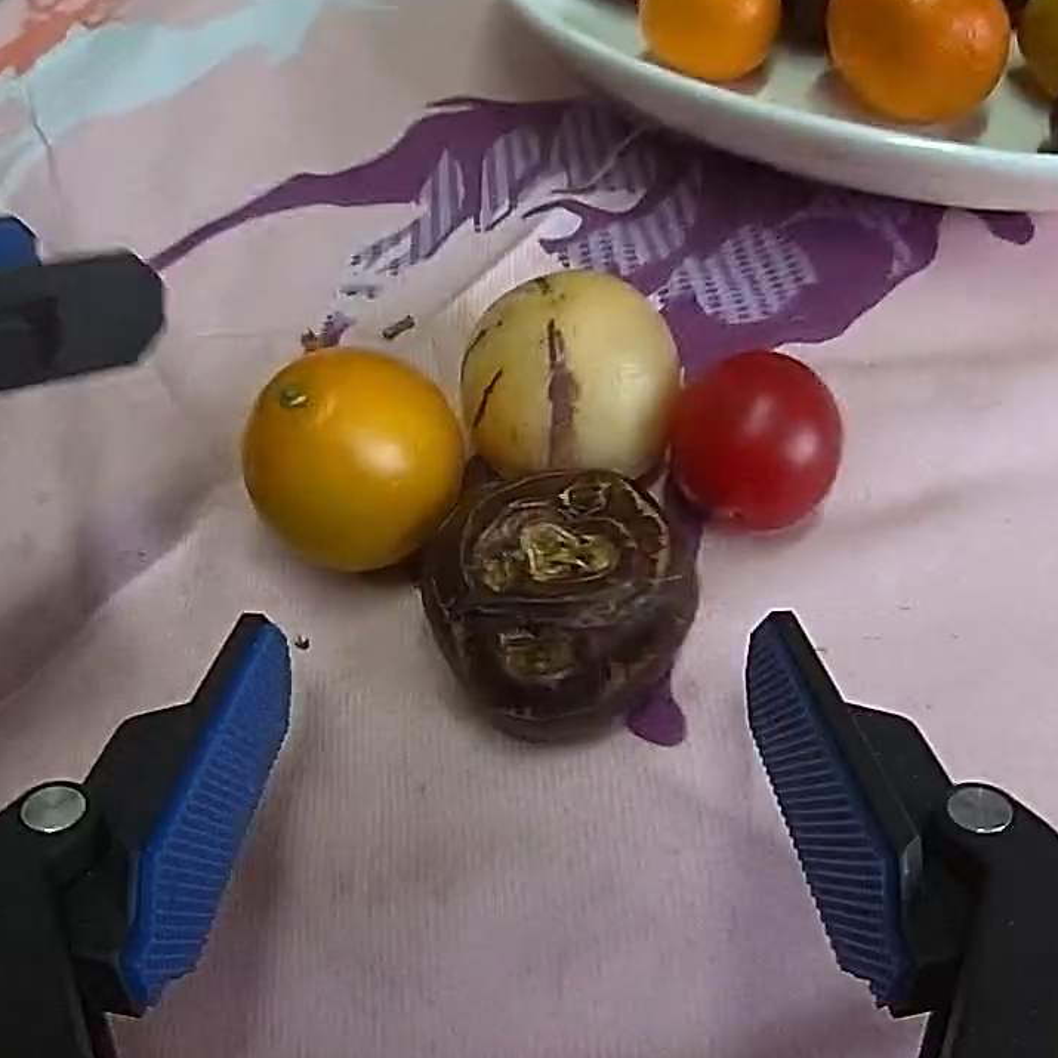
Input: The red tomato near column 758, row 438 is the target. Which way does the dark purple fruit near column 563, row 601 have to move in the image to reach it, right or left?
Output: Right.
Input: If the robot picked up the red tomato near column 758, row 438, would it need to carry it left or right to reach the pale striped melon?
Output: Left.
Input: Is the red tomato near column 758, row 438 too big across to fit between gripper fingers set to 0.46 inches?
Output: Yes.
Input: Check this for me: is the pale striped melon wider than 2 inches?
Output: No.
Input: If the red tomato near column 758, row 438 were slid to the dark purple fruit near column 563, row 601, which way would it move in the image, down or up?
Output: Down.
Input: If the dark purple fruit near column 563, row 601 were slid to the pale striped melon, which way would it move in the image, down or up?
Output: Up.
